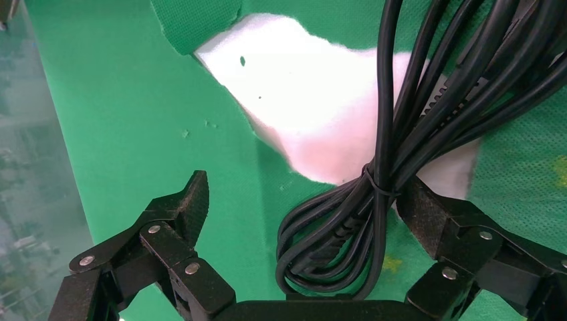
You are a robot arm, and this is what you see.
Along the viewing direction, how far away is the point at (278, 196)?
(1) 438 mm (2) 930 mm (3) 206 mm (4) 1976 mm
(3)
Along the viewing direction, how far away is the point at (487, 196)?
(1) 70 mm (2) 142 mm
(2)
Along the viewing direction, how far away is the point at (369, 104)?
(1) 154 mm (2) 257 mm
(1)
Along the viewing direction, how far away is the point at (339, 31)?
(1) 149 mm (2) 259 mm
(1)
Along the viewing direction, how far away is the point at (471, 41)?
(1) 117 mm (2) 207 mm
(1)
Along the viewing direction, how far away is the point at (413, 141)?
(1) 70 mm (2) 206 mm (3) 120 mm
(3)
